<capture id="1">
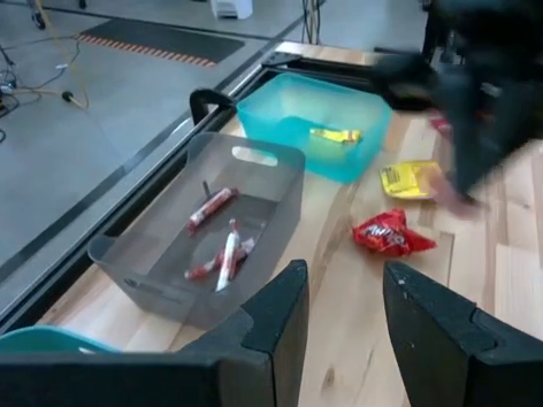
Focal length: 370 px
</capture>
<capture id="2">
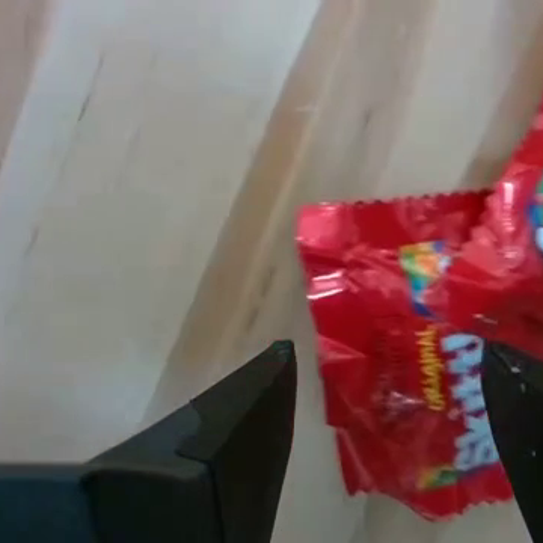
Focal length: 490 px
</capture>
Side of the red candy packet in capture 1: right.
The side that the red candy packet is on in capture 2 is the right.
